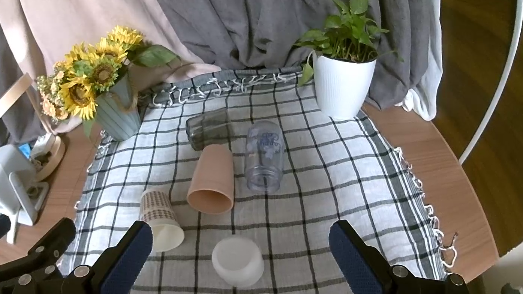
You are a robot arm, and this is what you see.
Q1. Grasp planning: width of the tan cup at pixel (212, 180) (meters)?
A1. approximately 0.069 m

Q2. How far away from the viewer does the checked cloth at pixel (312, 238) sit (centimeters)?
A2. approximately 33.3 cm

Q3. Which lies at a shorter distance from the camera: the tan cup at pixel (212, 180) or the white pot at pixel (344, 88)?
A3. the tan cup

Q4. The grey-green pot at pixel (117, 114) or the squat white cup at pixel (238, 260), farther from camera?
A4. the grey-green pot

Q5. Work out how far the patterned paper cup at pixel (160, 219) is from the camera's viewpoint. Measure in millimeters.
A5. approximately 323 mm

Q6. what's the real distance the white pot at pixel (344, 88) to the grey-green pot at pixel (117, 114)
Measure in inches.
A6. approximately 20.4 in

